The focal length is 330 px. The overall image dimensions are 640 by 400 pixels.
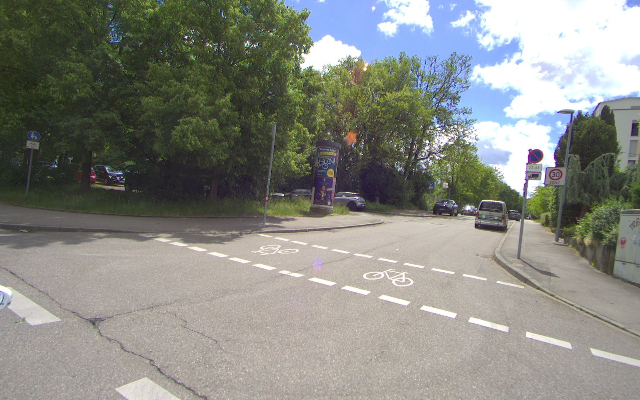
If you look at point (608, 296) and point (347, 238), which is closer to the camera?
point (608, 296)

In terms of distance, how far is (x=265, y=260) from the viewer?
7.56 metres

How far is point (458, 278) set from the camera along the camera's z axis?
7.40 meters

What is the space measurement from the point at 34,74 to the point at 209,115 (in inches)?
396

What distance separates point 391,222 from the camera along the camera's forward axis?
20434mm

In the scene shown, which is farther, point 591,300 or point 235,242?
point 235,242

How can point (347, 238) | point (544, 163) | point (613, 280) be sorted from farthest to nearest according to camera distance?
point (347, 238) > point (544, 163) > point (613, 280)

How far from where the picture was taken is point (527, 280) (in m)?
7.93

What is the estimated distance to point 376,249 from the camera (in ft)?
33.3

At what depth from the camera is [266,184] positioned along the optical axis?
19.4m

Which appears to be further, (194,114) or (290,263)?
(194,114)

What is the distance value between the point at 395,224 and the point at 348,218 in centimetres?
279

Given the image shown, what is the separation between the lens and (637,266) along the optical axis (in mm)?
7694

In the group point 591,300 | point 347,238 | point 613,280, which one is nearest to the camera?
point 591,300

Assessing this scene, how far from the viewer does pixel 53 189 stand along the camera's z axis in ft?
64.6

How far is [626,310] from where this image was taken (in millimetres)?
5915

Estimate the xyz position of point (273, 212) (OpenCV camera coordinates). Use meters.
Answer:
(-2.40, 0.19, 16.49)

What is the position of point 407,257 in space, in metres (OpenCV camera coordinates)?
(2.45, 1.33, 9.38)

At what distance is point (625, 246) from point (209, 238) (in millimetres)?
10932

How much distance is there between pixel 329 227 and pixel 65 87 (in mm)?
11804

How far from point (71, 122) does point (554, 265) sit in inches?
681

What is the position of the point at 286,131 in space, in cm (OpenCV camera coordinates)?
(-151, -323, 1418)

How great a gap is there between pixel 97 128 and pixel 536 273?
50.2ft
